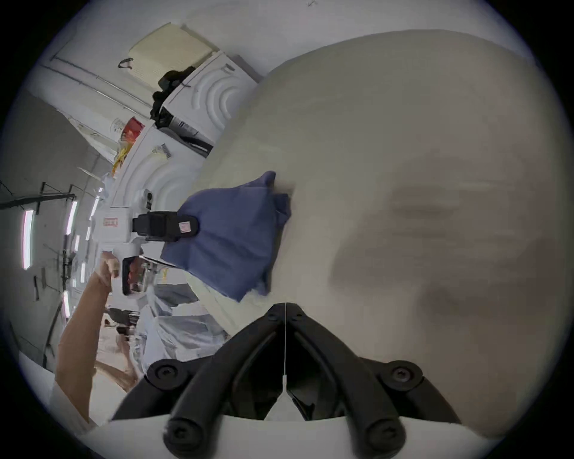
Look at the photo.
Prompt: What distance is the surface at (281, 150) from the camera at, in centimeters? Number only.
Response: 29.2

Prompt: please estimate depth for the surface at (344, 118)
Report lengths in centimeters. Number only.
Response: 21.9

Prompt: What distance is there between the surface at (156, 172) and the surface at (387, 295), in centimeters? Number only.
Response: 85.3

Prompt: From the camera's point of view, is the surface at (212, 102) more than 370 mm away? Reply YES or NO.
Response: YES

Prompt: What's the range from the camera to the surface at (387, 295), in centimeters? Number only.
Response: 12.5

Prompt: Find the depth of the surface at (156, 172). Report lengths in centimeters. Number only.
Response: 57.3

